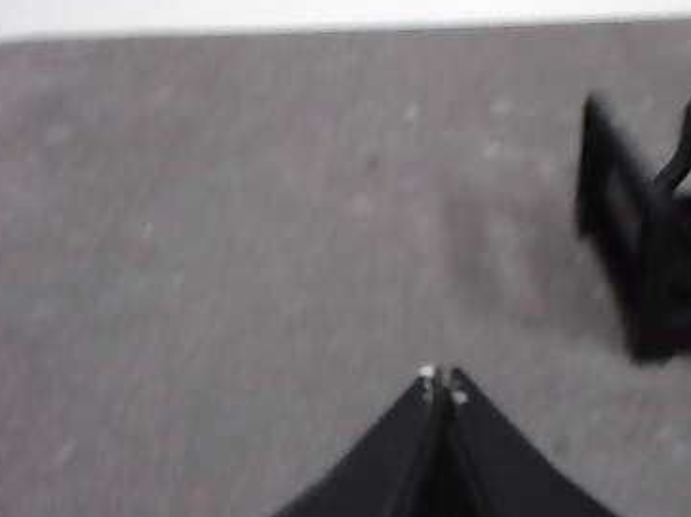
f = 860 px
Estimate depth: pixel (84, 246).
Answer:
approx. 47.7 centimetres
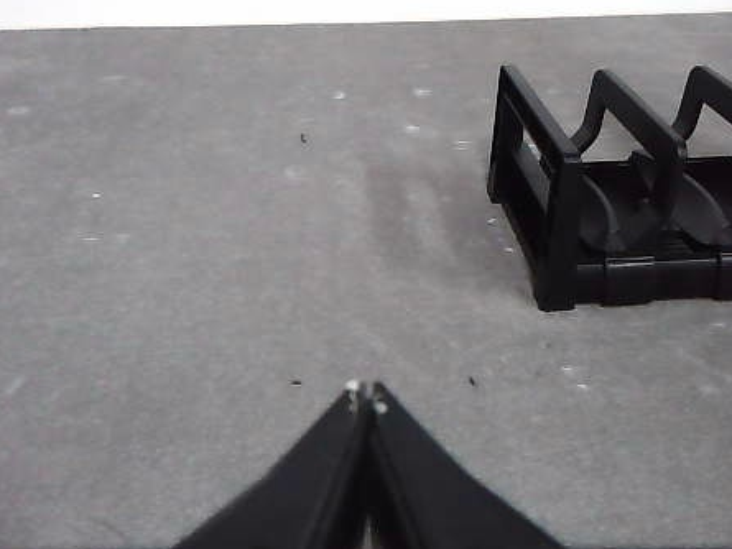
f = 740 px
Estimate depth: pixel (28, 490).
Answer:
approx. 26.4 centimetres
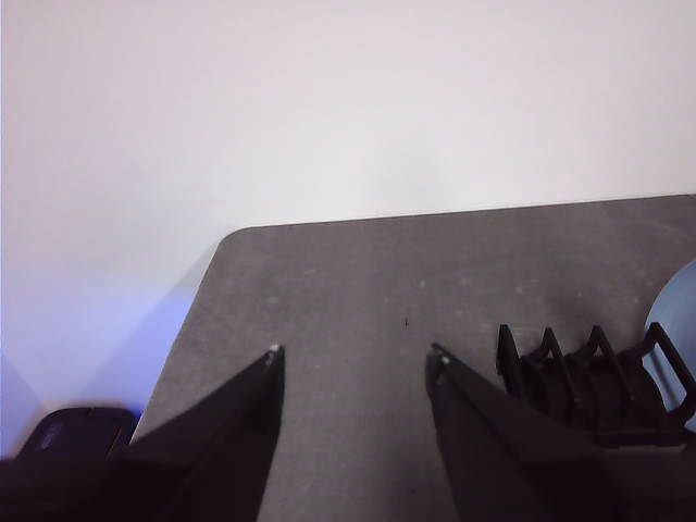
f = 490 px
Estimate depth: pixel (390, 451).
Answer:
approx. 55.8 centimetres
